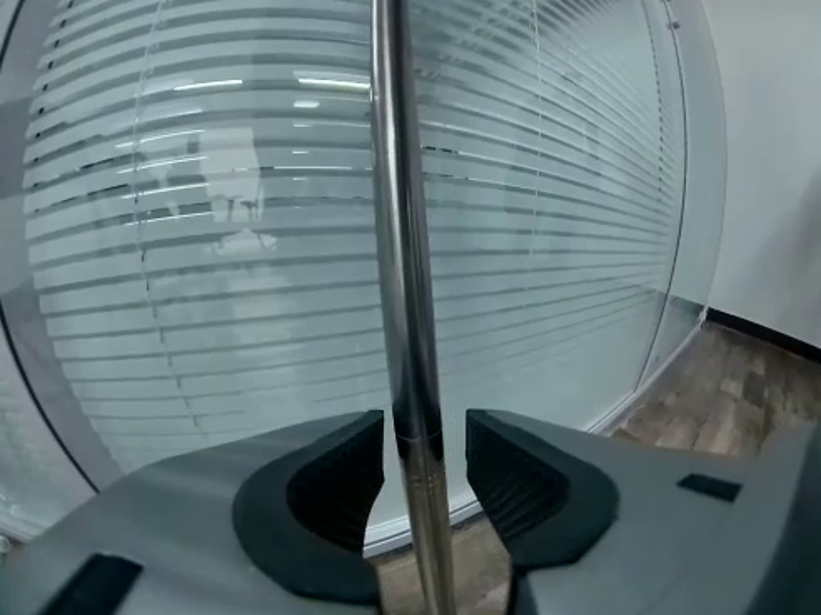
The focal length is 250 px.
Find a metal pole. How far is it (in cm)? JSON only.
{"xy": [396, 130], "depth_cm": 7.6}
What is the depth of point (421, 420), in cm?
8.4
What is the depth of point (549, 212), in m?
0.31
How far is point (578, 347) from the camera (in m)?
0.42
